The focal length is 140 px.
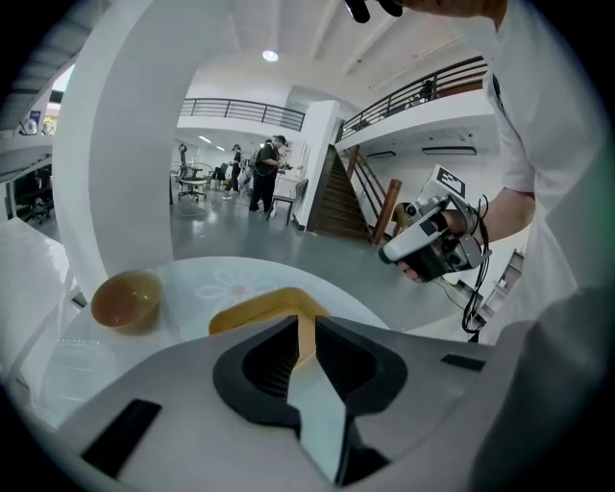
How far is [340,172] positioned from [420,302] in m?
3.616

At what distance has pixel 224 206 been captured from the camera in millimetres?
2480

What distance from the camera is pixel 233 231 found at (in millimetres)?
1707

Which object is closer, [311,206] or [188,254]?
[188,254]

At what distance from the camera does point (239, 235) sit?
1.638 m

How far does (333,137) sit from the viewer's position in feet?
15.639

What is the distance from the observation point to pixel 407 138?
238.9cm

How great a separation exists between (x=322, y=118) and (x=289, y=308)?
258.1 cm

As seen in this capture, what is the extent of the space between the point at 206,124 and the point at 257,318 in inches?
242.52

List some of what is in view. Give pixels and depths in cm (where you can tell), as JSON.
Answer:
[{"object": "tray", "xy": [252, 308], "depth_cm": 21.5}, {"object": "bowl", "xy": [125, 301]}]

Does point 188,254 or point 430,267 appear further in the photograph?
point 188,254

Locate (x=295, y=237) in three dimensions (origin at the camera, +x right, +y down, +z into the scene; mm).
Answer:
(-160, -101, 1985)

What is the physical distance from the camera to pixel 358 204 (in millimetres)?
3157

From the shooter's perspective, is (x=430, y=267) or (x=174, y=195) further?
(x=174, y=195)

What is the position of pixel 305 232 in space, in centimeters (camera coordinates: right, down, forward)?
(-3.3, -20.8, 228.6)

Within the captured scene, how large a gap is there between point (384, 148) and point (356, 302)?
14.852 feet

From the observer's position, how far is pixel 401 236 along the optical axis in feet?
0.543

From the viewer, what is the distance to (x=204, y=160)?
154.88 inches
